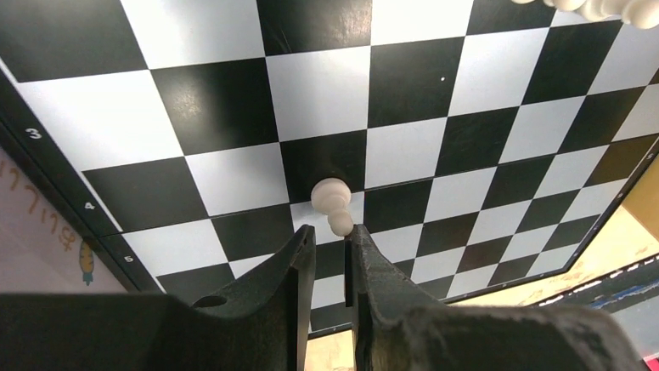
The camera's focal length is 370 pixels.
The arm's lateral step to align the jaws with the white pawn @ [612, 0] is 3 inches right.
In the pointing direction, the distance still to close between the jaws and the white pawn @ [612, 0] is 1 inch.
